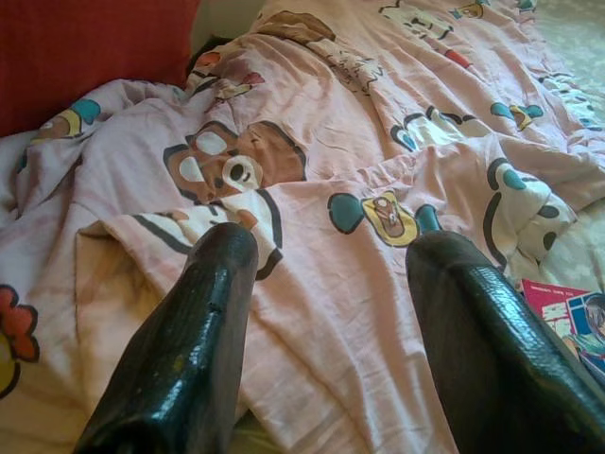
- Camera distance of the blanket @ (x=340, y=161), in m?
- About 0.496 m from the camera.
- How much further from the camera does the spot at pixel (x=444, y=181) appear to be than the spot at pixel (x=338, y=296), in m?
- Close to 0.114 m.
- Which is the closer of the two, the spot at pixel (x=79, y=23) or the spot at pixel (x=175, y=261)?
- the spot at pixel (x=175, y=261)
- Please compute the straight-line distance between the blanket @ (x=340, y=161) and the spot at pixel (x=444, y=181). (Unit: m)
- They're about 0.132 m apart.
